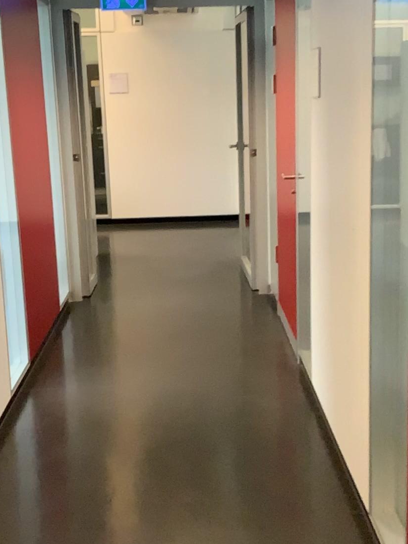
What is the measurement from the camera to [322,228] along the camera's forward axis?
326cm

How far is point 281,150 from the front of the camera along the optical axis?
453 centimetres

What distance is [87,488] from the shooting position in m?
3.21

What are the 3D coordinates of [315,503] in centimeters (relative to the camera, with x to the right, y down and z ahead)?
(42, 88, 304)

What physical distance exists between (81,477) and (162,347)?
5.23ft

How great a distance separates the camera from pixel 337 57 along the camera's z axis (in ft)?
9.20

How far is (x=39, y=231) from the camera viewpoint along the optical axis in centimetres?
465

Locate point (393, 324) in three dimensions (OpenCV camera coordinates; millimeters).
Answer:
(593, 165, 2482)

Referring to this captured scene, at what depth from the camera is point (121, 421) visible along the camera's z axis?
3814 millimetres

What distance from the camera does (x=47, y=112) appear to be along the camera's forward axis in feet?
15.9

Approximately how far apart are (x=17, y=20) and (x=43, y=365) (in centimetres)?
191

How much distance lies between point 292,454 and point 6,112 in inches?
85.8

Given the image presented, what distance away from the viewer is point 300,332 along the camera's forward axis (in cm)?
437

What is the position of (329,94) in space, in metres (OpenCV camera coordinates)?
(0.48, -0.67, 2.96)

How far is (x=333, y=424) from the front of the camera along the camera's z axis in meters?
3.10
